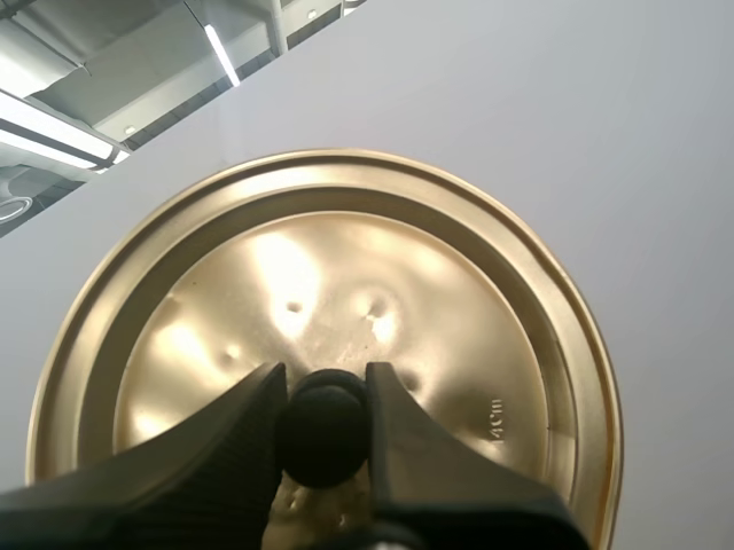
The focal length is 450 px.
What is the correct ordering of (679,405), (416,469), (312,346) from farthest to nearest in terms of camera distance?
(679,405) → (312,346) → (416,469)

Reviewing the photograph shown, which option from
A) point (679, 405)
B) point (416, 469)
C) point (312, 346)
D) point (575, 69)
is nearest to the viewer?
point (416, 469)

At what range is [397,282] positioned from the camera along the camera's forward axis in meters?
0.14

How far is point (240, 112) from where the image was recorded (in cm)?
31.0

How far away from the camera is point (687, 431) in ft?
0.82

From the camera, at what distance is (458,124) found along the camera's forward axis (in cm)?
30.4

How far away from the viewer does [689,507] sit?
24.2cm

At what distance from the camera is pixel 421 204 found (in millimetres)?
143

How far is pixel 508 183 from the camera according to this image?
29.1cm

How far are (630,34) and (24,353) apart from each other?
0.46m

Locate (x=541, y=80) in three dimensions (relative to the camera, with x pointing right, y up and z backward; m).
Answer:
(0.117, 0.136, -0.311)

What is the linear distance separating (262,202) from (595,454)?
0.13 m

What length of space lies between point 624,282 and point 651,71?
15.7 cm

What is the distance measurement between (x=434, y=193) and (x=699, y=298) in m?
0.22

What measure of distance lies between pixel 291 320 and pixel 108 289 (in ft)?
0.19

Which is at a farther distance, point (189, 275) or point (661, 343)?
point (661, 343)

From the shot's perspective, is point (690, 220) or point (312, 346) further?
point (690, 220)

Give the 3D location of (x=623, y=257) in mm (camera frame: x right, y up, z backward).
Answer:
(154, 10, -276)

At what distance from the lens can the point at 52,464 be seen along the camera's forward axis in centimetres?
13.2

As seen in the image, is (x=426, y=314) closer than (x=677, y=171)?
Yes

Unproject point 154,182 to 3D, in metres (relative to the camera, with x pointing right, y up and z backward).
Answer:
(-0.146, 0.060, -0.293)

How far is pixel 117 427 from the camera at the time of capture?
0.14 metres

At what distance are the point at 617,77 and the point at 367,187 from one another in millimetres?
264
